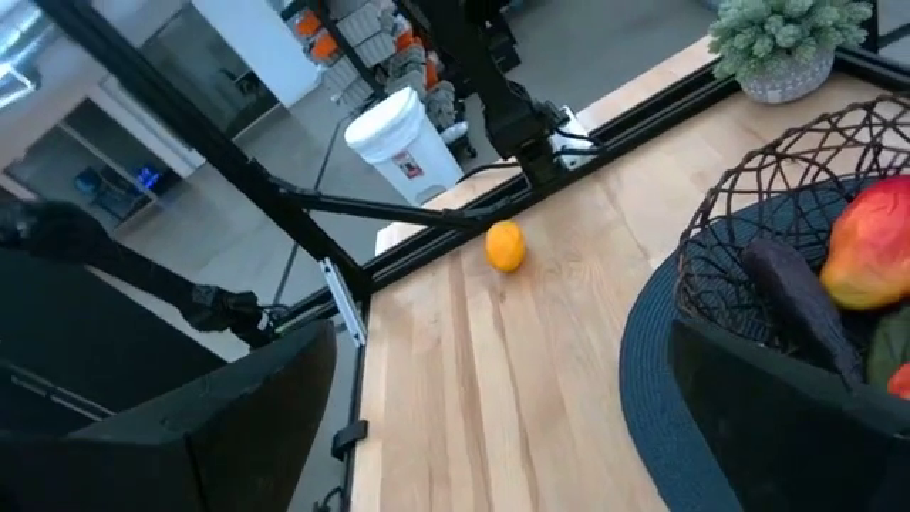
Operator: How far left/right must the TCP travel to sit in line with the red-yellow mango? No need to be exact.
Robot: right: 29 cm
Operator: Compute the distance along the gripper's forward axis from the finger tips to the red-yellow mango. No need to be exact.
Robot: 22 cm
